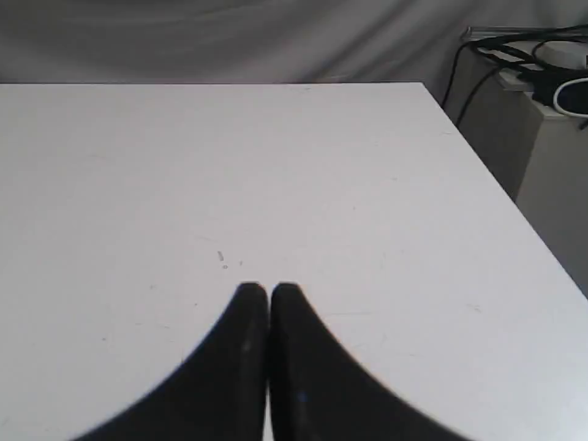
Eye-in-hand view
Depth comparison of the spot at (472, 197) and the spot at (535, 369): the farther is the spot at (472, 197).
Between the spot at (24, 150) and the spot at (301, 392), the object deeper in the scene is the spot at (24, 150).
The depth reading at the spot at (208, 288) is 39.4 centimetres.
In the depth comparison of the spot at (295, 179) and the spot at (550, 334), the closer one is the spot at (550, 334).
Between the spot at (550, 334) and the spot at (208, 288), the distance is 23.1 centimetres.
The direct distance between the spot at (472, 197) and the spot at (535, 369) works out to 19.0 centimetres.
